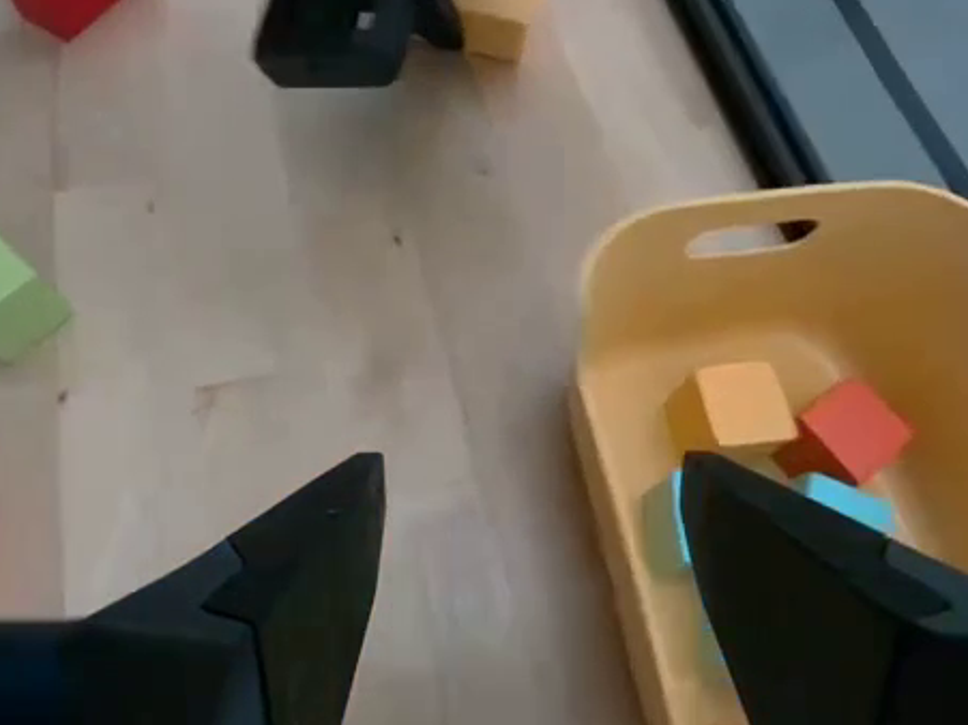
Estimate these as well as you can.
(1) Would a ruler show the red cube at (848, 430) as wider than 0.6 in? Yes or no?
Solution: yes
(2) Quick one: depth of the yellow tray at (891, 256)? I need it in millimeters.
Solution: 238 mm
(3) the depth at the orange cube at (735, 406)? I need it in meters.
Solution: 0.24 m
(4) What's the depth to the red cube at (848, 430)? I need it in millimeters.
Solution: 236 mm
